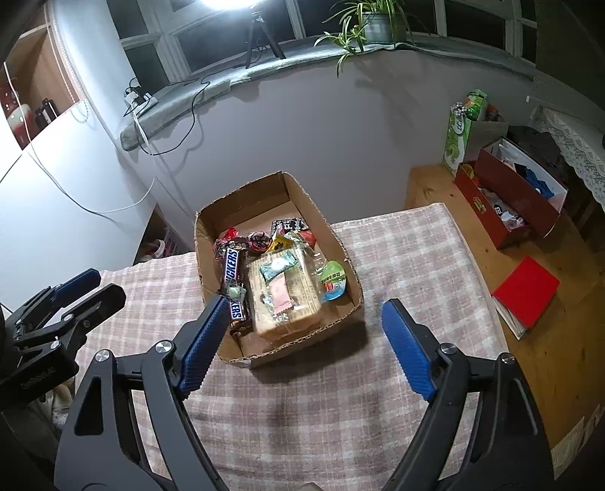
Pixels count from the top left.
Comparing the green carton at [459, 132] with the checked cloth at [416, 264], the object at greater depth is the green carton.
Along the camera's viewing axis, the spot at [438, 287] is 0.264 metres out.
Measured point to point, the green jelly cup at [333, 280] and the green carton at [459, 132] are 0.679 metres apart.
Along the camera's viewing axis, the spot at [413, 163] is 0.750 metres out.
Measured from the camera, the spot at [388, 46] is 0.431 metres away.
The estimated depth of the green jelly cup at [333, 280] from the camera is 0.273 metres.
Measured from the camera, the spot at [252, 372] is 0.250 metres away.
